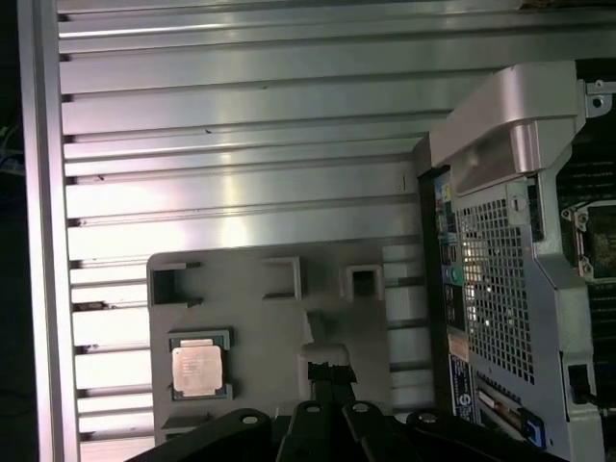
1. please estimate depth for the surface at 75,142
Reply in plain English.
About 360 mm.
2. In this image, which is closer: the surface at 415,136 or the surface at 379,428? Reply in plain English.
The surface at 379,428, I think.
3. Could you figure out which of the surface at 27,328 and the surface at 252,334 is farther away? Reply in plain English.
The surface at 27,328 is deeper.
4. What distance is the surface at 206,244 from the camera at? Reply in plain English.
It's 357 mm away.
5. Measure the surface at 206,244 to the surface at 27,328, straight line. Reply in plain English.
The distance is about 1106 mm.
